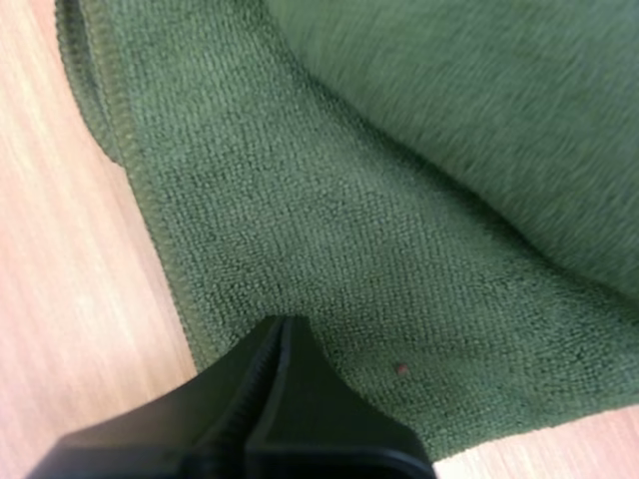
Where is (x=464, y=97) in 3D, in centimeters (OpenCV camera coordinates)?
(3.6, -3.6, 10.0)

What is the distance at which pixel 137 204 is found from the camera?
4.72 inches

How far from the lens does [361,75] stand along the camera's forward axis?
11.0cm

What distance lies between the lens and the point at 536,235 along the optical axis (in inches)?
4.45

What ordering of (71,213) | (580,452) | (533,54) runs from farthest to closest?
(580,452), (71,213), (533,54)

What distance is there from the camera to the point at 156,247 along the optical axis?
120 millimetres

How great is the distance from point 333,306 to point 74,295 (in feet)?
0.252

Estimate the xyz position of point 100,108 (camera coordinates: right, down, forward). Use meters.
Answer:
(-0.072, -0.041, 0.122)

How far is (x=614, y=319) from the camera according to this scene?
4.85 inches

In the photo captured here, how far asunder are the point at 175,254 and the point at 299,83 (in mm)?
69

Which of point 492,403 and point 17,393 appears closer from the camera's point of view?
point 17,393

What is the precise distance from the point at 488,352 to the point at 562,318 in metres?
0.026

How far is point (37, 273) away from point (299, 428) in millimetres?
93

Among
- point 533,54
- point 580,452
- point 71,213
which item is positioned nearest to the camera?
point 533,54

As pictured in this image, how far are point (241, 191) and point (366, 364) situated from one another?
70mm

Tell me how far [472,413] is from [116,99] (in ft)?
0.500

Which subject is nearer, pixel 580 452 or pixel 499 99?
pixel 499 99

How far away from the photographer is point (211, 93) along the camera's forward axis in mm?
125

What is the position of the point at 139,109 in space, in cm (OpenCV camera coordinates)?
(-6.0, -4.1, 12.3)

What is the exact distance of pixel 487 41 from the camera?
0.303 feet

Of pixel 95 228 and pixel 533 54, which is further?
pixel 95 228

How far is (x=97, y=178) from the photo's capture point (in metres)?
0.114

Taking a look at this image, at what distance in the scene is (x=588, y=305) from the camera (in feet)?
0.408
